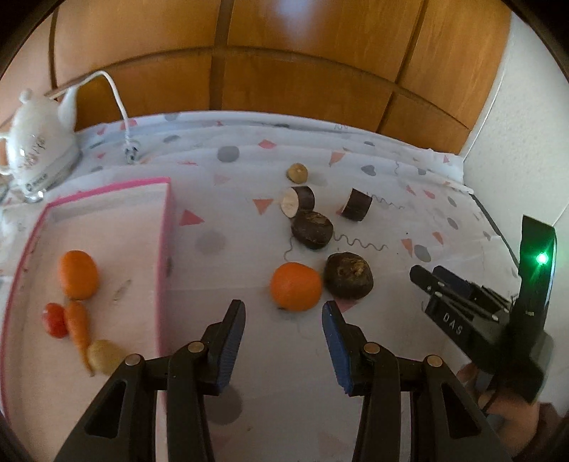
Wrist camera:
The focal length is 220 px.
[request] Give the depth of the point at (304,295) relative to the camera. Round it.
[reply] Approximately 15 centimetres
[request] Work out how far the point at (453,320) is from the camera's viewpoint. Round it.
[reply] Approximately 11 centimetres
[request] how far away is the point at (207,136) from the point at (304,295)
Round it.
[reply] Approximately 31 centimetres
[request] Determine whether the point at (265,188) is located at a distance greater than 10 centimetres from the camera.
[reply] Yes
